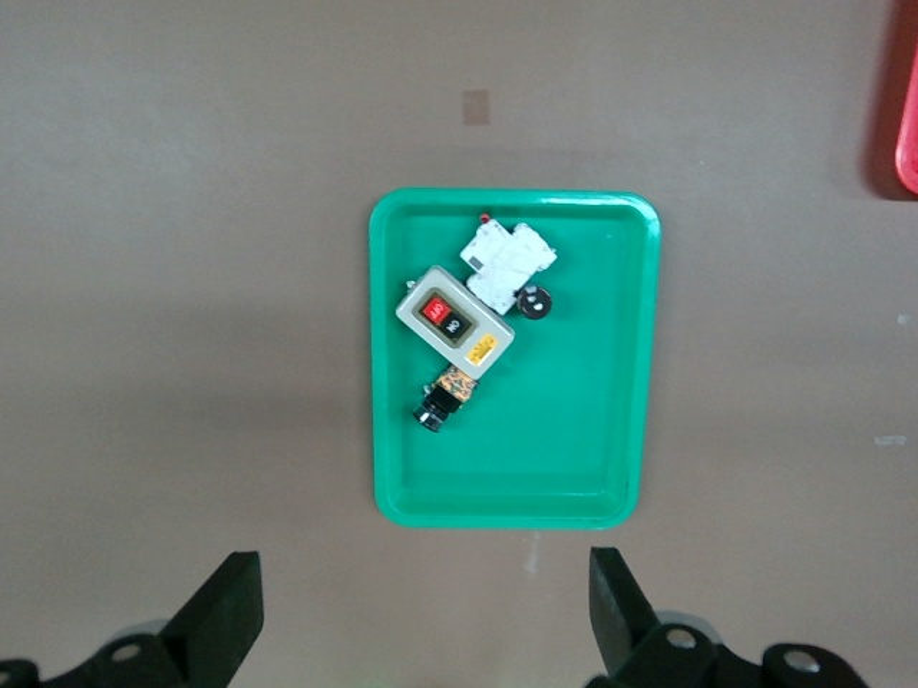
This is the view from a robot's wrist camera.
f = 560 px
In reality, the green tray is 26 cm wide.
The green tray has a depth from the camera of 58 cm.
